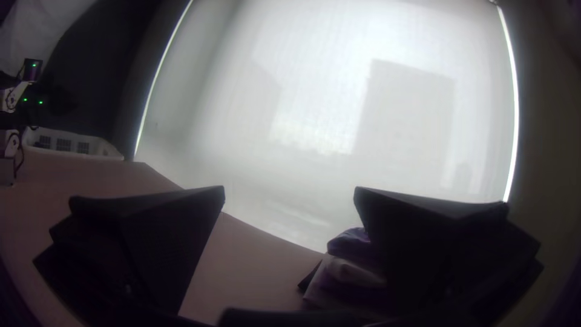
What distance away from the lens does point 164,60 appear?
1099 mm

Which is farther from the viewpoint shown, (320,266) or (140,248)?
(320,266)

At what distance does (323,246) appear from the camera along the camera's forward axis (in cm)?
63.2

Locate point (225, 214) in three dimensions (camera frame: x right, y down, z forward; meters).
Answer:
(-0.210, 0.241, 0.614)

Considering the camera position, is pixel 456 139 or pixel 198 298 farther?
pixel 456 139

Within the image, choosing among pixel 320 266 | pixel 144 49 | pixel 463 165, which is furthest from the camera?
pixel 144 49

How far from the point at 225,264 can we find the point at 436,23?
41.08 inches

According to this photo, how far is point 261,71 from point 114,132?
1.438m

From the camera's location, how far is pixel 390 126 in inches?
24.41

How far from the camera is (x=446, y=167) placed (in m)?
0.536

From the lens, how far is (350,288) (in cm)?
26.6

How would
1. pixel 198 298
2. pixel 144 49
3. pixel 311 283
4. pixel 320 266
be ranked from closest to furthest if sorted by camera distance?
pixel 198 298
pixel 311 283
pixel 320 266
pixel 144 49

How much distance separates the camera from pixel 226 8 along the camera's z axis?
3.179ft

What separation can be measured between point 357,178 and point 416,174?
198 mm

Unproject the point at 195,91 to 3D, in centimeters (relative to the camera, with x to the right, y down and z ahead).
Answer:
(-46.7, -23.1, 92.7)

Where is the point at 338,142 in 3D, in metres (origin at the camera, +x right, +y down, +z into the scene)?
(0.154, 0.010, 0.673)

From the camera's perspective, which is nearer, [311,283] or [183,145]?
[311,283]

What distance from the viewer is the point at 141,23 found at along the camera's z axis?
1.257 meters

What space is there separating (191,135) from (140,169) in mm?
292

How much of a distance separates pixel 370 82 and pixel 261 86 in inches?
16.20

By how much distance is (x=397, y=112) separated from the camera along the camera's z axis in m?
0.618

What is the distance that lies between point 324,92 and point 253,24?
50.8 centimetres

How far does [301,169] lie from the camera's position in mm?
699
